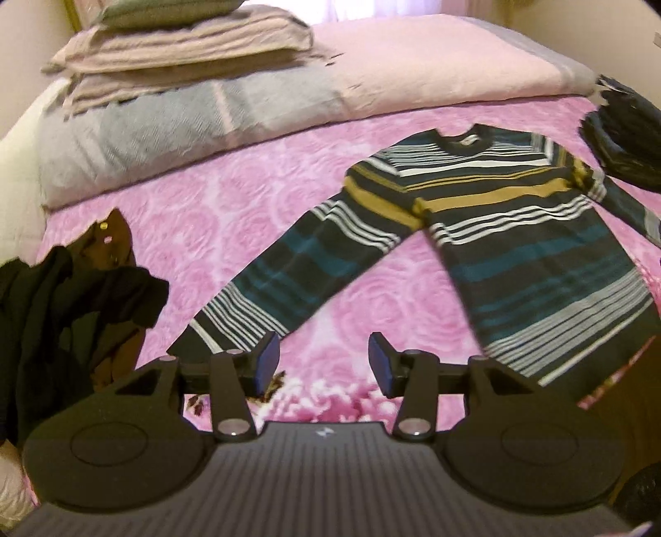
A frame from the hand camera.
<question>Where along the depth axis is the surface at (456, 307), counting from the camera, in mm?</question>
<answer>About 403 millimeters.</answer>
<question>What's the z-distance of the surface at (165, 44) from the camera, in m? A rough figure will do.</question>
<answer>0.52 meters, roughly.</answer>
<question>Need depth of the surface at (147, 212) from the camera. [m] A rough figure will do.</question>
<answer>That's 0.57 meters.</answer>
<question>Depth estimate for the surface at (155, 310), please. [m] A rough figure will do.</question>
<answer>0.43 meters.</answer>
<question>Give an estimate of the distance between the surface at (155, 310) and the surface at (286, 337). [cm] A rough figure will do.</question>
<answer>I'd say 22 centimeters.</answer>
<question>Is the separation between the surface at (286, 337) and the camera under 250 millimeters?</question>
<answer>No</answer>
